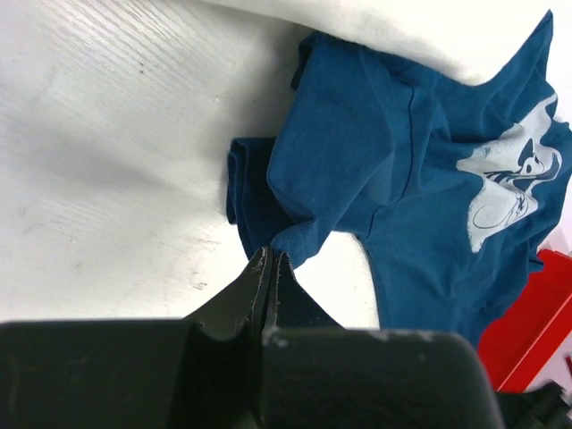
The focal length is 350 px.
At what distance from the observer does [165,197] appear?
0.621ft

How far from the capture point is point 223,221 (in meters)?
0.22

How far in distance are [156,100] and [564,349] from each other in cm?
98.8

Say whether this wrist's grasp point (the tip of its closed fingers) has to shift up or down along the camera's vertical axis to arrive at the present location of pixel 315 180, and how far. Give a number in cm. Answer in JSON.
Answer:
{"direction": "up", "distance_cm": 3.6}

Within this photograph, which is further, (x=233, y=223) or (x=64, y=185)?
(x=233, y=223)

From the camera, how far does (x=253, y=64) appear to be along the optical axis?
7.20 inches

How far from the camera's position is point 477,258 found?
39.4 centimetres

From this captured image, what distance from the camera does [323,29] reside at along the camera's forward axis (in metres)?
0.13

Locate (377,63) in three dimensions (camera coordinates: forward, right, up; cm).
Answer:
(20.1, 5.4, 9.0)

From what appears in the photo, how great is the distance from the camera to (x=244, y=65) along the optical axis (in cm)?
18.0

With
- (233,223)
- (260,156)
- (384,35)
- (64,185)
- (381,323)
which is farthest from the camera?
(381,323)

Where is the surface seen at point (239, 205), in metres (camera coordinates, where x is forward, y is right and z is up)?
(0.193, -0.025, 0.007)

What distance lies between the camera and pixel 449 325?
0.45m

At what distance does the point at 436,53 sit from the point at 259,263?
0.375 ft

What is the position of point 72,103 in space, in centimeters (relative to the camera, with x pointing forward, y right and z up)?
(14.7, -8.9, 4.9)

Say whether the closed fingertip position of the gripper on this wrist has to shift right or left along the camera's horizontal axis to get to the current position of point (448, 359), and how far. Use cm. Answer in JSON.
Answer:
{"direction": "right", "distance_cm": 1.9}

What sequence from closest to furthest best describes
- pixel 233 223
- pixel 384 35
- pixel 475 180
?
pixel 384 35 → pixel 233 223 → pixel 475 180

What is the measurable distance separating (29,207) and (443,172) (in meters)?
0.28

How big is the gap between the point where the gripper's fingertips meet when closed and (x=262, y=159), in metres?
0.07

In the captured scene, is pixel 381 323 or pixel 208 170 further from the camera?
pixel 381 323

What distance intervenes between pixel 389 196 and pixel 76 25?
8.47 inches

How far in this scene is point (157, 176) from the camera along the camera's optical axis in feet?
0.60

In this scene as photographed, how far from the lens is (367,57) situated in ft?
0.62

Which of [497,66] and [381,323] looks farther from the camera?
[381,323]

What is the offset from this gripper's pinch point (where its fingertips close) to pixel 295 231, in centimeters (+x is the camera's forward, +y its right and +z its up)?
(1.0, 1.0, 1.1)

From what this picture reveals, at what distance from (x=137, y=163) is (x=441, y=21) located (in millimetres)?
146

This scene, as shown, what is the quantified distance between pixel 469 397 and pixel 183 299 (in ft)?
0.72
